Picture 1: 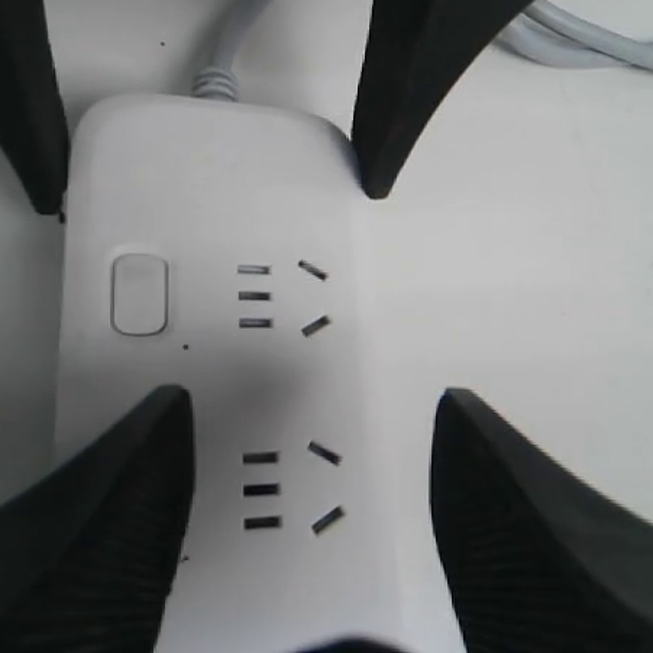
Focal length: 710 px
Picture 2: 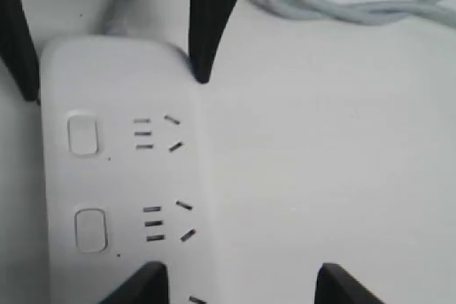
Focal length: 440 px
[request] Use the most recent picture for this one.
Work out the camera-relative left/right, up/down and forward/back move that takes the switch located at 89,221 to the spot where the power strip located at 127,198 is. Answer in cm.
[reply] right 1.3 cm, up 0.9 cm, forward 0.8 cm
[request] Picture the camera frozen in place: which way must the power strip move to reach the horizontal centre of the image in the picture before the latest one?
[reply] right
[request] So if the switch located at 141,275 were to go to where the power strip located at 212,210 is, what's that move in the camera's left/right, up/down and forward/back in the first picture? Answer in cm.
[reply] right 1.4 cm, up 1.5 cm, forward 1.0 cm
